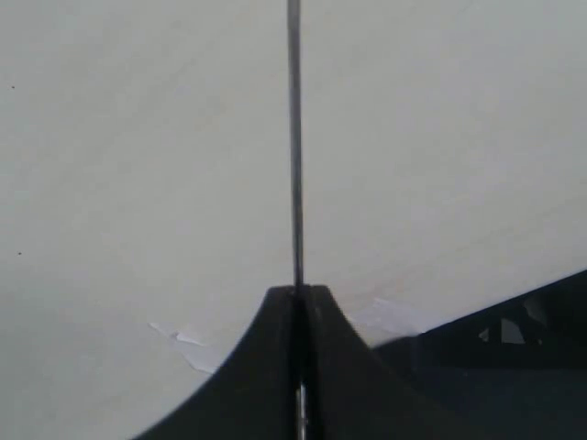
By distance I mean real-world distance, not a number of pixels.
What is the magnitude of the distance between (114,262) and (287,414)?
0.226 metres

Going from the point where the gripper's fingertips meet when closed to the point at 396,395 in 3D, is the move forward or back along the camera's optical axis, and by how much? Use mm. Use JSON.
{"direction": "back", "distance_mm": 51}

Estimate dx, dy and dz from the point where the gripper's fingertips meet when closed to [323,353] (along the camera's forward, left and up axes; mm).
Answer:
(-37, -4, 4)

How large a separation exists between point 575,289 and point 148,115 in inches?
9.01

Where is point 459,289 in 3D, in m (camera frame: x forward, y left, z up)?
(0.237, -0.087, -0.047)

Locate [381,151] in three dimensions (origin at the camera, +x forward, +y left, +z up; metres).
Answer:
(0.214, -0.042, 0.023)

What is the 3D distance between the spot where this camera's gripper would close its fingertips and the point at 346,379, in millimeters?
46

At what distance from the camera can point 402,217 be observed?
0.741 feet

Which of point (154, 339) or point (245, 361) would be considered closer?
point (245, 361)

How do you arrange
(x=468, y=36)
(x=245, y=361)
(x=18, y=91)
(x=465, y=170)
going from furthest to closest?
1. (x=18, y=91)
2. (x=465, y=170)
3. (x=468, y=36)
4. (x=245, y=361)

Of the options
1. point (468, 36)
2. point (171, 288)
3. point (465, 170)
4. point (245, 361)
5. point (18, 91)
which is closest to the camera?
point (245, 361)

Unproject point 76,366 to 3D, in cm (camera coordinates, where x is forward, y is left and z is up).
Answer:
(30.9, 14.5, -11.3)

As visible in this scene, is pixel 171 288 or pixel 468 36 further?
pixel 171 288

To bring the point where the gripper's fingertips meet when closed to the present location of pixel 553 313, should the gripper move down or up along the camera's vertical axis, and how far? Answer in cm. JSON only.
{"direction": "down", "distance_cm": 2.6}

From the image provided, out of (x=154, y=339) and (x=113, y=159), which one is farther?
(x=154, y=339)

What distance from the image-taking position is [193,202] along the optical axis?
0.792 feet

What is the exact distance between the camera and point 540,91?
192mm

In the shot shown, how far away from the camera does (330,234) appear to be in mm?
236

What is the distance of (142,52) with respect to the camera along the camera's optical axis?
213mm

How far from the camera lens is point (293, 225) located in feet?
0.780

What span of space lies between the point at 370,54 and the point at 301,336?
0.135 m

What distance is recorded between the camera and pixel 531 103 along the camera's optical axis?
195 mm

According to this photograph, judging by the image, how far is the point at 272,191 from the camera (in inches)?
9.10

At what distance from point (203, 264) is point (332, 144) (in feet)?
0.338

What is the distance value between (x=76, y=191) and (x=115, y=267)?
0.050m

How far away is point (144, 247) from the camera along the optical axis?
259mm

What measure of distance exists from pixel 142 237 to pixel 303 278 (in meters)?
0.093
